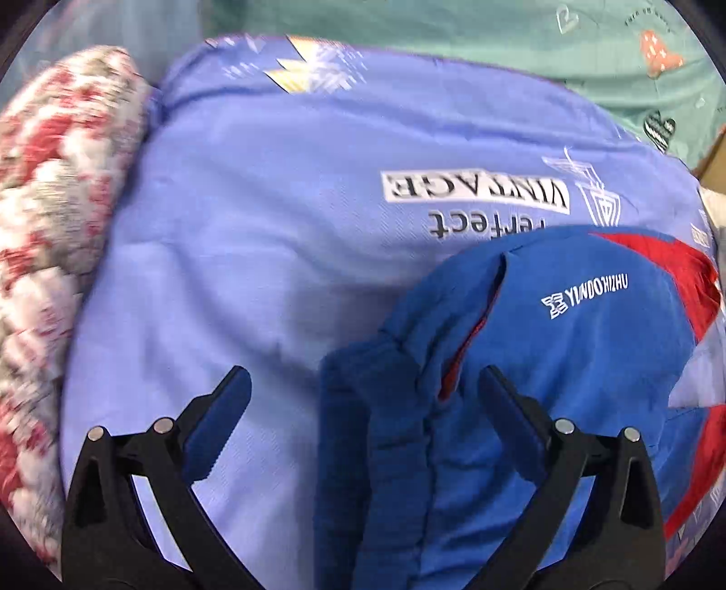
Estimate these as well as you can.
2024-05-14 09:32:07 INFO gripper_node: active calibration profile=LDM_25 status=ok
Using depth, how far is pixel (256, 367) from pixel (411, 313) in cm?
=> 9 cm
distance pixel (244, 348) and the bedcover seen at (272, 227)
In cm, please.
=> 8 cm
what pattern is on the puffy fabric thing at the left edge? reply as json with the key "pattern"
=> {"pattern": "floral"}
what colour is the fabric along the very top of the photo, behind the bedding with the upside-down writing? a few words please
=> pale green
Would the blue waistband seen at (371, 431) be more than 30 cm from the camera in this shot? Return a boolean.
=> false
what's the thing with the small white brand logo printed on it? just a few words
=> a piece of clothing
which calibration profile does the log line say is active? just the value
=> LDM_25
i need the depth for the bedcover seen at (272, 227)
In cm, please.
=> 18 cm
